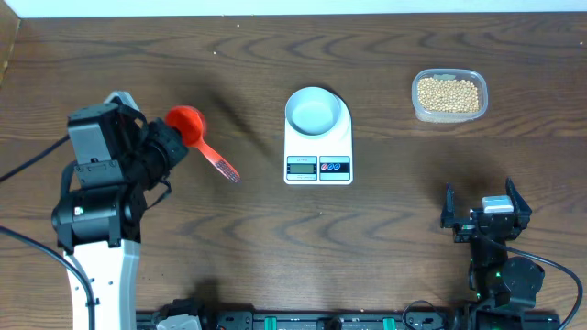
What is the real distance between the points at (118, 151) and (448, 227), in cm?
55.1
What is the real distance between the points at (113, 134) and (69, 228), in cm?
11.7
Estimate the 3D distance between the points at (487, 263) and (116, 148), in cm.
57.4
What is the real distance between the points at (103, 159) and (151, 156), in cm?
9.9
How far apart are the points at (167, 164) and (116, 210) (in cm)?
17.3
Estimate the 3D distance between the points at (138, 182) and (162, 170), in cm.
10.5
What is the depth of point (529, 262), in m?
0.593
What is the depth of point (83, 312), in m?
0.412
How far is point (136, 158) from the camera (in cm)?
54.7
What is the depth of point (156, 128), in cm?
58.3
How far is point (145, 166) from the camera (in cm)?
54.9
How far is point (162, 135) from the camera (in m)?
0.586
